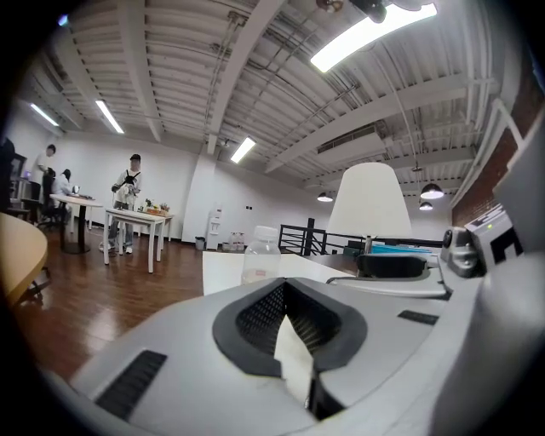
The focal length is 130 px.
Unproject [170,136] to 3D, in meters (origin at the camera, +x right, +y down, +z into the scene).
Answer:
(-3.030, -2.160, 2.573)

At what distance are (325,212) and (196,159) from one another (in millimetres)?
5582

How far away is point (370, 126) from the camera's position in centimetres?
171.7

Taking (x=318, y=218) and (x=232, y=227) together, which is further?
(x=318, y=218)

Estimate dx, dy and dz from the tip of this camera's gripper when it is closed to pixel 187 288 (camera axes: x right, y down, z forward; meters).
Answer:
(-1.135, 0.845, 1.126)

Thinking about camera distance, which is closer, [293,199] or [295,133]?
[295,133]

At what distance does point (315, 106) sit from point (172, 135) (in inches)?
145.78

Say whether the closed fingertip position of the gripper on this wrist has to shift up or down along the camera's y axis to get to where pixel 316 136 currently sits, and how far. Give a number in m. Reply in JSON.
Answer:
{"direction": "up", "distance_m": 1.617}

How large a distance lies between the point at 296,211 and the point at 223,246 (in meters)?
2.95

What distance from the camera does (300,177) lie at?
497.0cm

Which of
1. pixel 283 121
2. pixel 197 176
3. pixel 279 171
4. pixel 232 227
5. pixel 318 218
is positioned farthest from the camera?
pixel 318 218

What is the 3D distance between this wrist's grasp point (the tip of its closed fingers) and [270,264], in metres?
0.09

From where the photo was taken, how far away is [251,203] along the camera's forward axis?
400.9 cm

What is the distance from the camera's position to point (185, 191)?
2.97 metres

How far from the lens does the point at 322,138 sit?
217.9 centimetres

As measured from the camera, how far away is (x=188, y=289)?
122.6 centimetres

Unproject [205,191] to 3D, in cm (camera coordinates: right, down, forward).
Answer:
(-201.9, -63.6, 315.1)

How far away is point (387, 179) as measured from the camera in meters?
0.23

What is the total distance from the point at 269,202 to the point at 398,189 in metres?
4.19

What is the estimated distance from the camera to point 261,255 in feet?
0.64

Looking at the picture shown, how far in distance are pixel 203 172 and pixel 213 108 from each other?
1692 mm

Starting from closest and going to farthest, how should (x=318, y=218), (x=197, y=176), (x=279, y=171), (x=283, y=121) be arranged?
(x=283, y=121) < (x=197, y=176) < (x=279, y=171) < (x=318, y=218)

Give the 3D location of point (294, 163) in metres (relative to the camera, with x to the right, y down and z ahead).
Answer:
(0.436, -1.637, 3.888)

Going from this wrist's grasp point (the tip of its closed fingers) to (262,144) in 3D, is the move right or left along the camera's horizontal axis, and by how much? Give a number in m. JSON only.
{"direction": "left", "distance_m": 0.474}

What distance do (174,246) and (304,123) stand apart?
391.1 centimetres

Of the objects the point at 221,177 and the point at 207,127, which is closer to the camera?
the point at 207,127

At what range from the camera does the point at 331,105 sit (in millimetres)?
1630
